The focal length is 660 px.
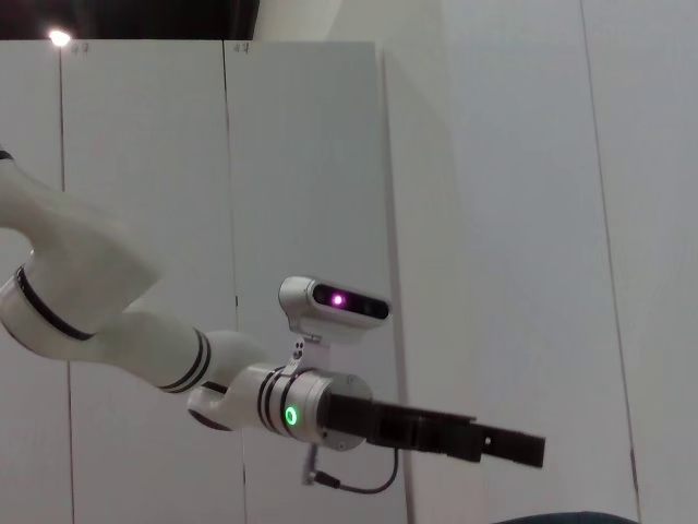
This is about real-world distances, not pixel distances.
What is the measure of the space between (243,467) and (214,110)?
74.6cm

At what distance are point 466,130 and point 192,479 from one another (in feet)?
3.013

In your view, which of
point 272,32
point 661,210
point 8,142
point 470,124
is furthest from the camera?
point 272,32

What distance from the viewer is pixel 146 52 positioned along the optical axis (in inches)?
53.55

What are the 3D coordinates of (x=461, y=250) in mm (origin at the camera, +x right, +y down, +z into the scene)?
(170, -23, 1059)

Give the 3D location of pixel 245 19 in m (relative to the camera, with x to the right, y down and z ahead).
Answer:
(-0.572, -1.274, 3.448)

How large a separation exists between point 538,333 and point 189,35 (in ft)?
13.295

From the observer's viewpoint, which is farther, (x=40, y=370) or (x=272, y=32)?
(x=272, y=32)

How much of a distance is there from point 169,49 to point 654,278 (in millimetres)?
1084

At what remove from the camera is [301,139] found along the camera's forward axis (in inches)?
54.61

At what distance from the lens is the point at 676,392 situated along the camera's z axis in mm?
626

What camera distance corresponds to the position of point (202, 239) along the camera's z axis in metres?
1.361

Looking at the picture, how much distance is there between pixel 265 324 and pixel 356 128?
456mm

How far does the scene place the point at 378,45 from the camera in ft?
4.692

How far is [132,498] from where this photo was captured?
1.400 metres

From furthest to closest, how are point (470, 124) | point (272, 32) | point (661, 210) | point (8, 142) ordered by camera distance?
point (272, 32), point (8, 142), point (470, 124), point (661, 210)

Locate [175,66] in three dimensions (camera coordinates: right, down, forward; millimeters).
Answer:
(-372, -409, 1367)

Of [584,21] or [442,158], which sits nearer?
[584,21]

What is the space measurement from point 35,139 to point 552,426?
3.653 ft

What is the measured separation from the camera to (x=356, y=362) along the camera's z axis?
4.502 feet

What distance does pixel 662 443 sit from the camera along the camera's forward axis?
25.51 inches

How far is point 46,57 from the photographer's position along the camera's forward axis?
1.341m

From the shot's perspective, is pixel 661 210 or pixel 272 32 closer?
pixel 661 210
